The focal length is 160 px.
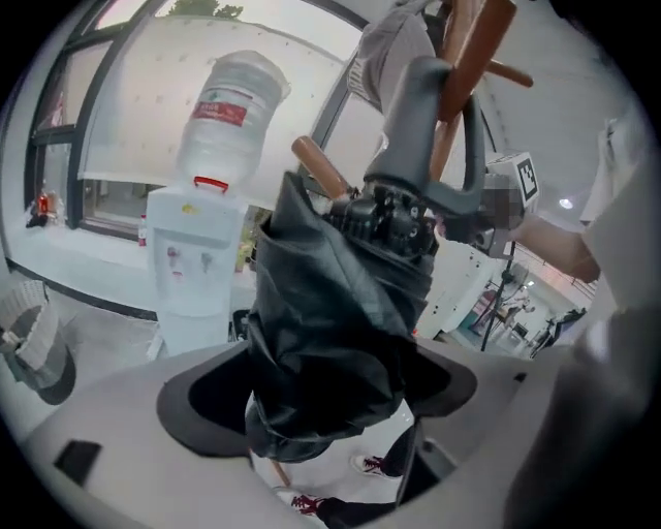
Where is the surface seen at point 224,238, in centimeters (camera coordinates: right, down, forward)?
(-31.0, -7.9, 41.2)

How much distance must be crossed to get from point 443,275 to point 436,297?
0.195 metres

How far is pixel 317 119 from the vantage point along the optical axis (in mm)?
753

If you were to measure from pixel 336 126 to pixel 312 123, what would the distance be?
0.672 ft

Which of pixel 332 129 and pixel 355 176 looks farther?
pixel 355 176

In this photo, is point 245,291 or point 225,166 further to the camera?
point 245,291

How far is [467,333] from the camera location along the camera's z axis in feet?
5.656

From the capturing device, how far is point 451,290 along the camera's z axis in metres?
1.148

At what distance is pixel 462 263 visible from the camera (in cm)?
101.7

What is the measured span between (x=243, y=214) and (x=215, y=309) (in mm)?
380

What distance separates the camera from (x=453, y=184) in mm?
1006

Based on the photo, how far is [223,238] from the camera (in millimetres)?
410

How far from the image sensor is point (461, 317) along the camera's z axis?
1.581 m

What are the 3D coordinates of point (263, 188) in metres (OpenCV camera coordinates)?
(-0.421, -0.494, 0.911)

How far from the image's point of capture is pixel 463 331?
174.9 centimetres

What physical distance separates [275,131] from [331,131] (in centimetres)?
37.4

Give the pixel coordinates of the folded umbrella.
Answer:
(331,310)

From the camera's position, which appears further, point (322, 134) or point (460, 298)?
point (460, 298)
